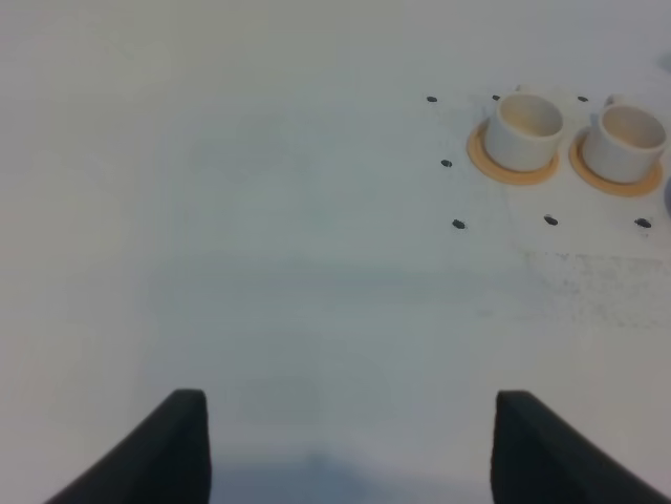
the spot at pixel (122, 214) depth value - 40.3 centimeters.
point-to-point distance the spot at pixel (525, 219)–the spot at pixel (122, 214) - 26.2 centimeters.
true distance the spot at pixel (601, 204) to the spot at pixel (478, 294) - 12.4 centimeters.
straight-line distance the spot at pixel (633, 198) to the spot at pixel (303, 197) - 22.9 centimeters.
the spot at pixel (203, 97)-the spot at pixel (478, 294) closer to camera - The spot at pixel (478, 294).
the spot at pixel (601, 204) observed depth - 43.9 centimeters.
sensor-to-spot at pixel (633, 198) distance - 44.5 centimeters.
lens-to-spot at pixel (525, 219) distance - 42.5 centimeters.
